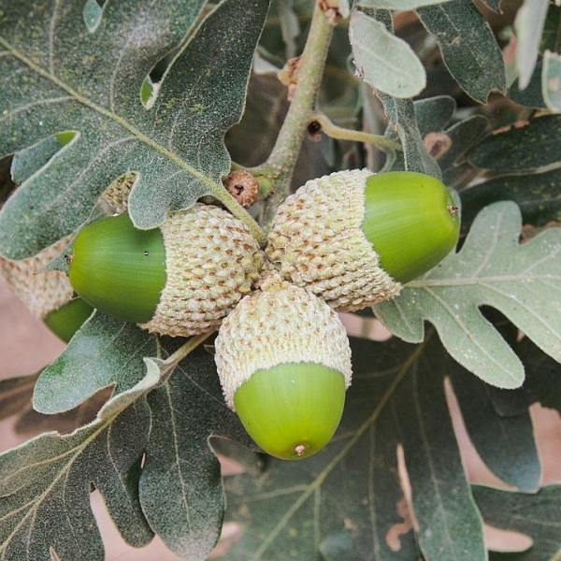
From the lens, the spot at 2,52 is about 16.0 cm away.
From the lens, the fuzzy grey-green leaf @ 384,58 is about 16.2 cm away.
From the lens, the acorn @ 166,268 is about 17.2 cm away.
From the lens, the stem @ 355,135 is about 20.0 cm away.
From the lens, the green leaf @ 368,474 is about 23.4 cm away.
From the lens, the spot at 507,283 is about 20.4 cm away.
